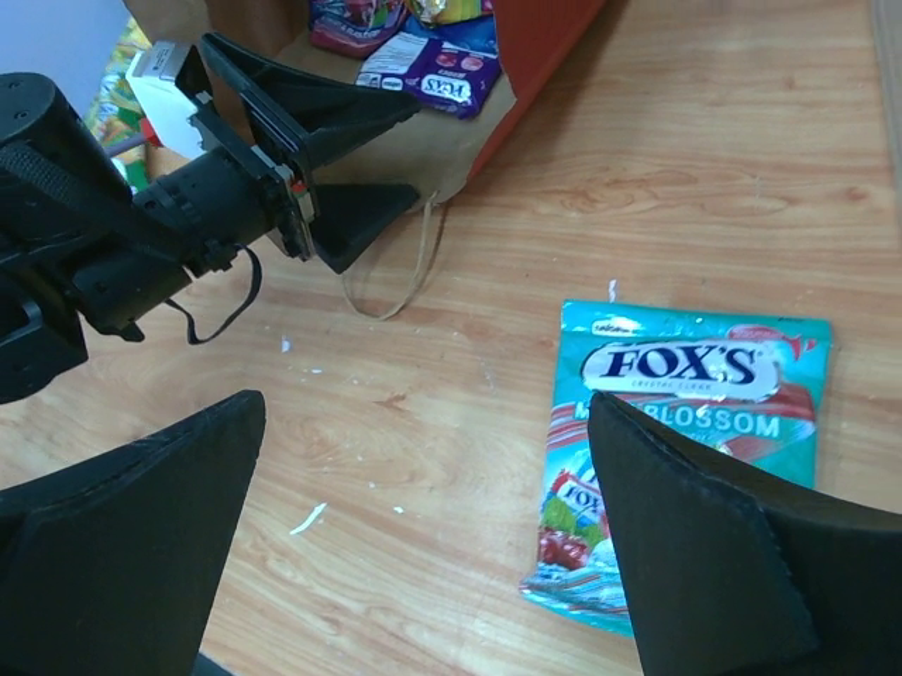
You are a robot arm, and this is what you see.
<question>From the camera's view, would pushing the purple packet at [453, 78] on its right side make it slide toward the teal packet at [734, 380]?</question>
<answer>no</answer>
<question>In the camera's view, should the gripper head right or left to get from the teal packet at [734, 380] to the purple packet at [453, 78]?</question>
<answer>left</answer>
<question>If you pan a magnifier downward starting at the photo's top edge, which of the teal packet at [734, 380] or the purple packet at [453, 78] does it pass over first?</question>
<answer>the purple packet</answer>
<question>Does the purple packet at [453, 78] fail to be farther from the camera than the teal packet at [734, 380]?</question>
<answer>no</answer>
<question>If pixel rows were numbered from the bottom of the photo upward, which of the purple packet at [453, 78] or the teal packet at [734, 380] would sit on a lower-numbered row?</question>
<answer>the teal packet</answer>
